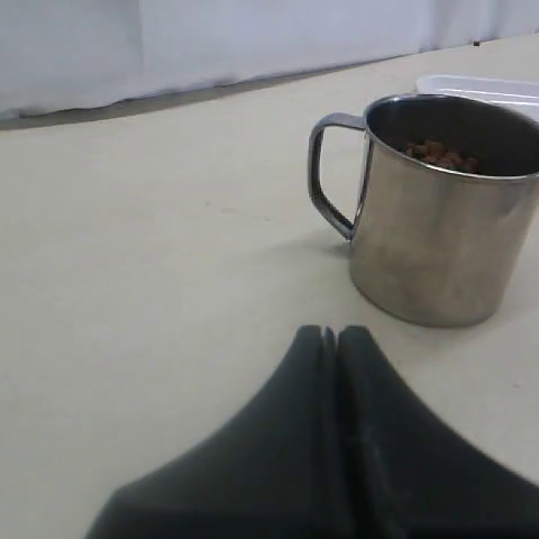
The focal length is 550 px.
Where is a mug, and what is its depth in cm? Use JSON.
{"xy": [436, 233], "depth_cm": 21.4}
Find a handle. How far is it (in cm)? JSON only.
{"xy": [340, 224], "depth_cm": 26.6}
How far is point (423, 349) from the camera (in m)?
0.231
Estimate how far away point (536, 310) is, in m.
0.260
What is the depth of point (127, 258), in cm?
25.8
